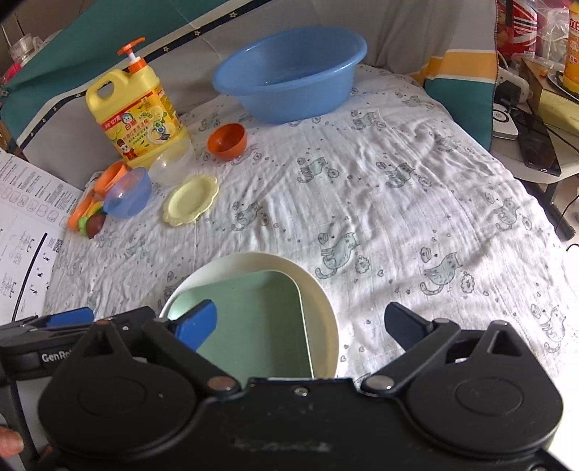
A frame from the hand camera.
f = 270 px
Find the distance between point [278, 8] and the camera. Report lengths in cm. 39.2cm
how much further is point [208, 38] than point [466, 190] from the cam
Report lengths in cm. 18.4cm
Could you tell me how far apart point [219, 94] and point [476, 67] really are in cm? 52.2cm
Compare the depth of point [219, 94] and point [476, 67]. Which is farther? Point [219, 94]
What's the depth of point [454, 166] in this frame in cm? 27.7cm
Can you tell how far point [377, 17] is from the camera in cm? 39.1cm
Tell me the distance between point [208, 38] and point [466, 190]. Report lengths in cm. 56.9cm
